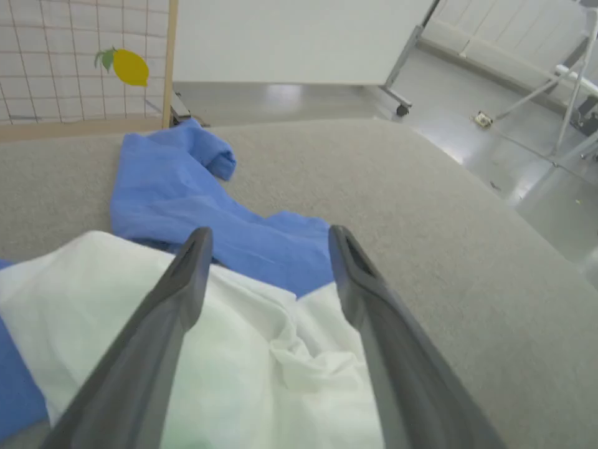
(1) If I'm looking through this camera, how far away is point (580, 358), in meters? Tell me briefly.
Solution: Maybe 0.312 m.
(2) Determine the distance from point (580, 358) to point (347, 110). Answer in meters. Tell me briefly.
Solution: 1.304 m
(3) What is the depth value of point (319, 21), in meters? Tell me briefly.
Solution: 1.107 m, roughly.
(4) camera to point (19, 271) distance pls
Answer in meters. Tell me briefly.
Solution: Estimated at 0.110 m.
(5) Point (160, 310) is how far from the camera, in meters? Tell me briefly.
Solution: About 0.072 m from the camera.
